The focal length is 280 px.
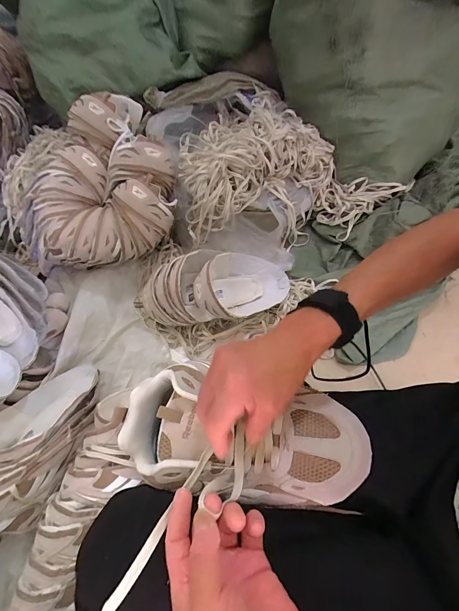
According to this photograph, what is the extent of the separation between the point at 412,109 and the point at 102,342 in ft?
3.264

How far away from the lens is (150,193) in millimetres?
666

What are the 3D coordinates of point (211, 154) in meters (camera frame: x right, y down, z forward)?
(-0.043, -0.357, 0.670)

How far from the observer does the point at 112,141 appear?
0.709 metres

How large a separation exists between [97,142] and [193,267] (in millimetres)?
396

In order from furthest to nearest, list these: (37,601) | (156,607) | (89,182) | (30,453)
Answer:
(89,182)
(30,453)
(37,601)
(156,607)

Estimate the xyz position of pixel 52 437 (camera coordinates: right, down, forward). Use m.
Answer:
(-0.332, 0.249, 0.534)

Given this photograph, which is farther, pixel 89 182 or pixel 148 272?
pixel 148 272

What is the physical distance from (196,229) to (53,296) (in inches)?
15.80

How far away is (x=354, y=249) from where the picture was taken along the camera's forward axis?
82.3 cm

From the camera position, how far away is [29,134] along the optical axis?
930 millimetres

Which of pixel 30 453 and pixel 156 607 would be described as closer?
pixel 156 607

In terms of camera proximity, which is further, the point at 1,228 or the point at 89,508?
the point at 1,228

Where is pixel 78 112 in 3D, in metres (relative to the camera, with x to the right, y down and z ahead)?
(-0.371, -0.473, 0.698)

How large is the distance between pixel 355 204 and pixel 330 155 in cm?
15.7

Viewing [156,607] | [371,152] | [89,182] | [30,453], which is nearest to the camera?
[156,607]

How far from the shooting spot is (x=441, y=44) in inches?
26.59

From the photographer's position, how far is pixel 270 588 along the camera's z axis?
0.194 m

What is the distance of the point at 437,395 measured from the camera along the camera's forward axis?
1.111ft

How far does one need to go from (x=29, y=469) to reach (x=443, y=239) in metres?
0.696

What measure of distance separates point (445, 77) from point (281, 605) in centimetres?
108.7

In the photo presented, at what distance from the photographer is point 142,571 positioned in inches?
8.29

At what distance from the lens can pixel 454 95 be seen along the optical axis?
797 mm
